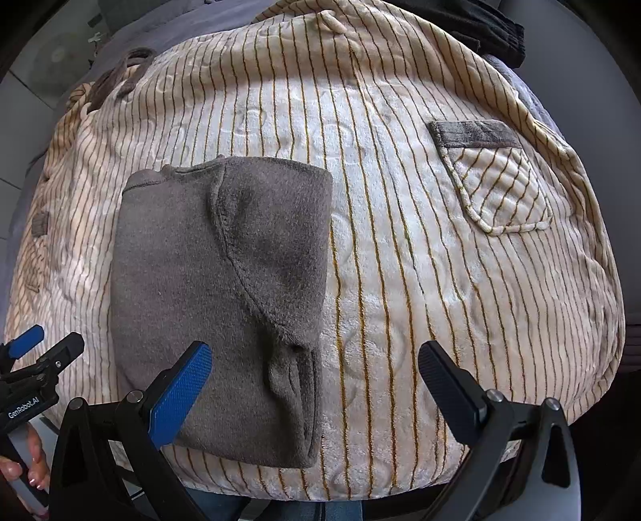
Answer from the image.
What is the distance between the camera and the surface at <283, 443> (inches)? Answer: 5.4in
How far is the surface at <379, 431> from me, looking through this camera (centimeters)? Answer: 16.3cm
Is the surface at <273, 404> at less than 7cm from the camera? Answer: no
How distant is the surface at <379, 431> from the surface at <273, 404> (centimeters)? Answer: 8.7cm
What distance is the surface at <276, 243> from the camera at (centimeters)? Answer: 18.9cm
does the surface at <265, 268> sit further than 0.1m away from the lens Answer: yes
